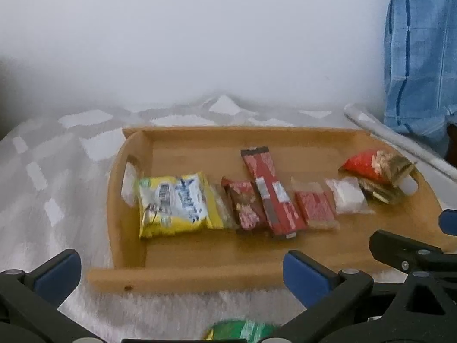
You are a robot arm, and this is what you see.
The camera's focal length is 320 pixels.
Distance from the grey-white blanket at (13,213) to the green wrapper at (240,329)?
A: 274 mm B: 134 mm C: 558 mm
A
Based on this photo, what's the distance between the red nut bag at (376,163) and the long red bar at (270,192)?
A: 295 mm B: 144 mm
B
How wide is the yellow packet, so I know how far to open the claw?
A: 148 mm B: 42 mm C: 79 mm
C
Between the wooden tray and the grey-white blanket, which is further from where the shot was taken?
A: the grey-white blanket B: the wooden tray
A
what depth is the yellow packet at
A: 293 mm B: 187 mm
A
